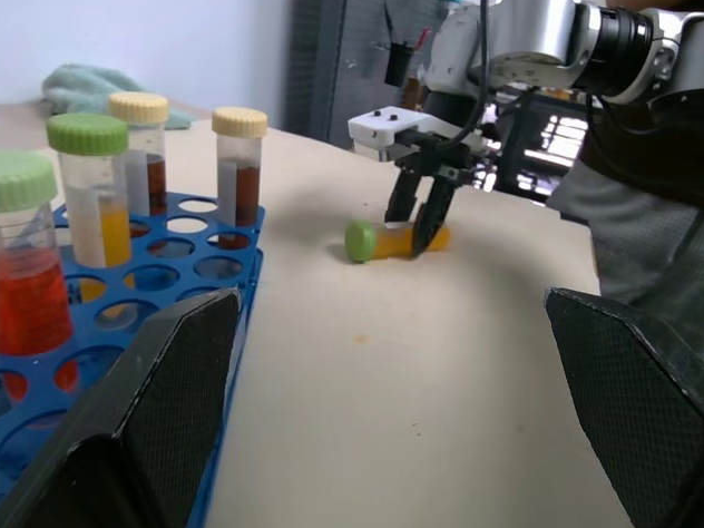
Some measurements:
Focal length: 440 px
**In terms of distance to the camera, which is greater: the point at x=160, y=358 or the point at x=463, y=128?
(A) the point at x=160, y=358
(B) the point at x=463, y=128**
B

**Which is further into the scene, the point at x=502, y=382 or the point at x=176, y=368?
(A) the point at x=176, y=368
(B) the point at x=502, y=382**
B

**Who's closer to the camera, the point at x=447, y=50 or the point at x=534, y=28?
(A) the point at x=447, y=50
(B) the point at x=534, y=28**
B

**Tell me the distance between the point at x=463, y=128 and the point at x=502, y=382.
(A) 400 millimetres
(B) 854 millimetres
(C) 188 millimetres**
C

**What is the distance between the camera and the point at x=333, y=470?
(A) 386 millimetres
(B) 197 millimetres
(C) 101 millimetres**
B

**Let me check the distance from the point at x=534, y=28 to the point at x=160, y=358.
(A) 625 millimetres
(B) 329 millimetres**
B

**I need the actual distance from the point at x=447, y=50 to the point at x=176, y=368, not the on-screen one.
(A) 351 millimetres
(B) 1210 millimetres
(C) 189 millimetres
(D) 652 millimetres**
A

